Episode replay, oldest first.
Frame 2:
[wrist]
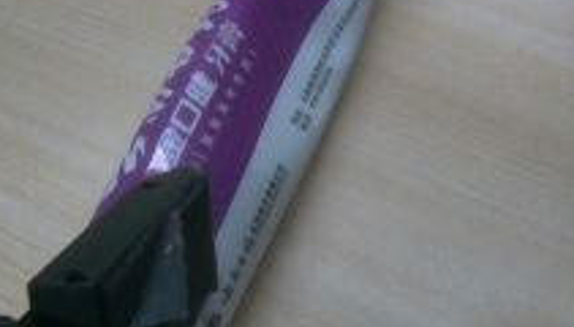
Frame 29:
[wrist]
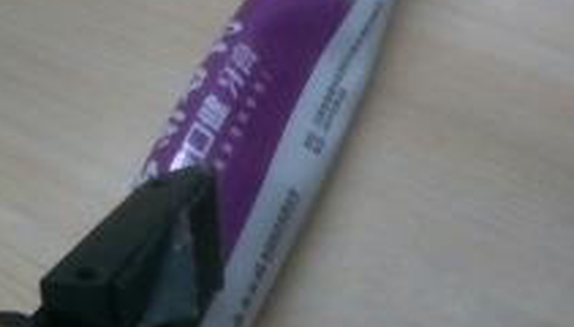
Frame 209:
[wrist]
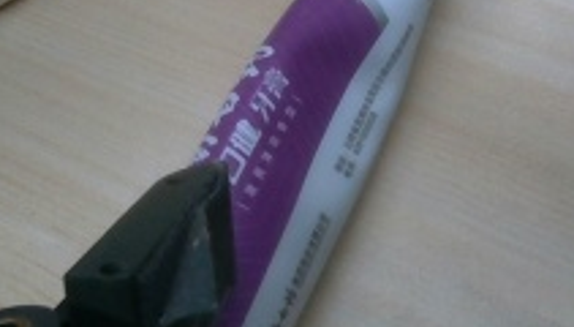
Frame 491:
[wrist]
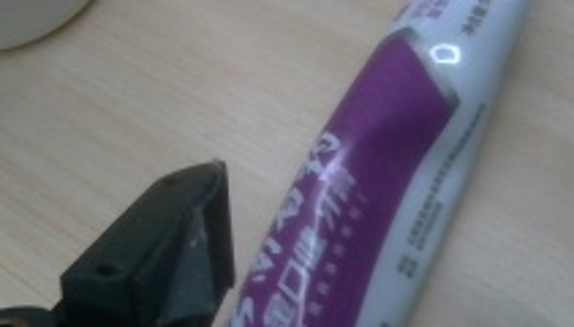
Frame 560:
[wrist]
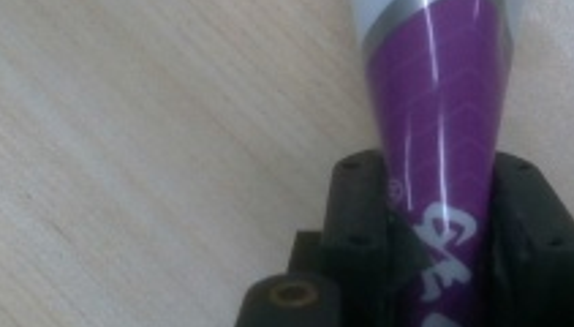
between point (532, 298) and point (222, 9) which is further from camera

point (222, 9)

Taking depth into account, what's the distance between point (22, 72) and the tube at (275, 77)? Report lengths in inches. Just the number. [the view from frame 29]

3.4

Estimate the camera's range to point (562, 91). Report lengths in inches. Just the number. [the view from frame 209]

6.0

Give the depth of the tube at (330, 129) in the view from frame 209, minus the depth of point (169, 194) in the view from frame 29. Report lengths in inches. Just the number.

2.0

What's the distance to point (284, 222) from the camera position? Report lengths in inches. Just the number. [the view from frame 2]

5.6

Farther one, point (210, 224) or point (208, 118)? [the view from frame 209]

point (208, 118)

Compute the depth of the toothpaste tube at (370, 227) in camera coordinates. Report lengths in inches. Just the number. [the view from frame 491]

4.9

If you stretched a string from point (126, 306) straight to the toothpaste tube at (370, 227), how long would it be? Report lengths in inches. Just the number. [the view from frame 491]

2.6

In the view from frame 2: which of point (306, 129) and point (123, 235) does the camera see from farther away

point (306, 129)

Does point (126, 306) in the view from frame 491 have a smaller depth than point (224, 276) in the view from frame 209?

yes

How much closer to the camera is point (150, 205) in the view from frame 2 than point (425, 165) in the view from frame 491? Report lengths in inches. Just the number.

1.9

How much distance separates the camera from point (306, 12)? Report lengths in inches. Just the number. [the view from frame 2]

5.6

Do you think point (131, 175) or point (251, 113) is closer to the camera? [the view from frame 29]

point (251, 113)

